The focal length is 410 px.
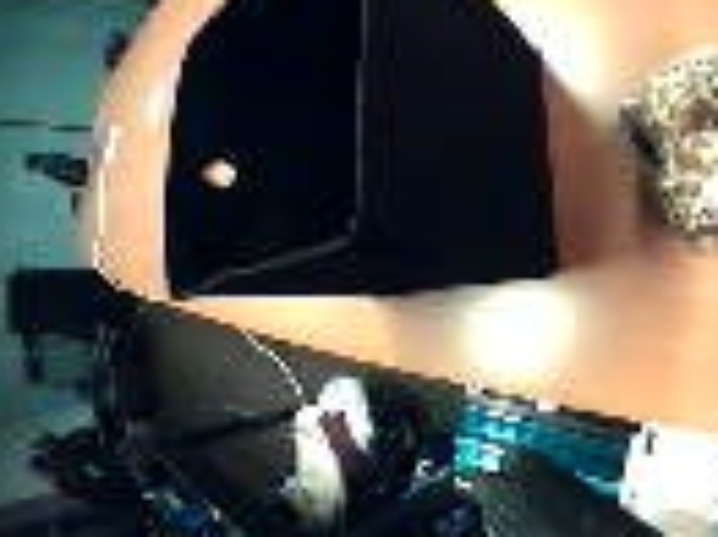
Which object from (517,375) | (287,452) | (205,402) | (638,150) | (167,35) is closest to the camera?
(638,150)

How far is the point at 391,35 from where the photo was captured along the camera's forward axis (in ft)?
0.775

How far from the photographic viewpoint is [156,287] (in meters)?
1.312

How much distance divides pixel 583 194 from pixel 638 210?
0.060 metres

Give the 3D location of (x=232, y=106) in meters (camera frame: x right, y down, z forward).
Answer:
(-0.147, -0.183, 0.471)

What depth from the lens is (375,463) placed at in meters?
1.239

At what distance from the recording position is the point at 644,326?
0.324m

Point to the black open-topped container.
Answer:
(353, 112)

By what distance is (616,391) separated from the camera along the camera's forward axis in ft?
1.100

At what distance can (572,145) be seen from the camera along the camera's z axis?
39.3 centimetres

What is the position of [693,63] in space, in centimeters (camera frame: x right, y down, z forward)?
(25.1, -18.5, 25.1)

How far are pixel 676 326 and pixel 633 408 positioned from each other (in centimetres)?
9.3

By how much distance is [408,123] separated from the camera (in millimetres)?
240

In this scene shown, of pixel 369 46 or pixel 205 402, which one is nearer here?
pixel 369 46

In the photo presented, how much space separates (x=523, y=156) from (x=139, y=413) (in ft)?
15.018

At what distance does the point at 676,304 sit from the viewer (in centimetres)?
30.3

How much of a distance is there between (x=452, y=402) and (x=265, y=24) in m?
1.257

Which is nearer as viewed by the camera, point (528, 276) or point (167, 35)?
point (528, 276)
